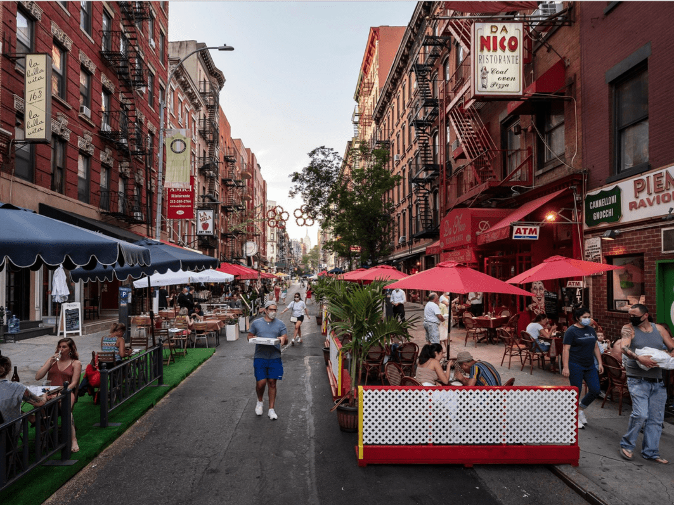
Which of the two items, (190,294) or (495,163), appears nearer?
(495,163)

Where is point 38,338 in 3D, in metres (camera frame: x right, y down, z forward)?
(-10.25, 2.94, 15.62)

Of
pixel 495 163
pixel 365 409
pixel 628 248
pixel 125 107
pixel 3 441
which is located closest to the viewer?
pixel 3 441

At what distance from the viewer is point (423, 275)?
9021 millimetres

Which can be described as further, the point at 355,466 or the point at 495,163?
the point at 495,163

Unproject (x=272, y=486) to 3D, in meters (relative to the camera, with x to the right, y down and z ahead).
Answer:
(-0.74, 2.67, 5.19)

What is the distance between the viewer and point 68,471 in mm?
5347

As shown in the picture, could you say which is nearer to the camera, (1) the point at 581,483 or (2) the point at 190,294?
(1) the point at 581,483

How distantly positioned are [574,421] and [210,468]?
15.1 feet

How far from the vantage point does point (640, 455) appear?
5.92m

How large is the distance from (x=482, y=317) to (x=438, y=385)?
996 centimetres

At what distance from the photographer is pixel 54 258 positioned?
4801 millimetres

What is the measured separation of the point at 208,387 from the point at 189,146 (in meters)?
12.6

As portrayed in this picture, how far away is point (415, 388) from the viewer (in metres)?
5.81

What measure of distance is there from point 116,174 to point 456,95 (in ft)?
55.4

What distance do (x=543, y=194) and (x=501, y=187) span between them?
59.3 inches

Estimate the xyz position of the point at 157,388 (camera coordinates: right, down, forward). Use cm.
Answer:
(-374, 283, 950)

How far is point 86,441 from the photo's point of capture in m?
6.26

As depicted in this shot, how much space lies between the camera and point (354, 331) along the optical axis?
730 cm

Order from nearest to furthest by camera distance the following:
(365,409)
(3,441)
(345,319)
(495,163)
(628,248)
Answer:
(3,441), (365,409), (345,319), (628,248), (495,163)

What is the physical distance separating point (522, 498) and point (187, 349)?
12.4 meters

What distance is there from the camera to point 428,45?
25.2m

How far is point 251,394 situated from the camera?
934 centimetres
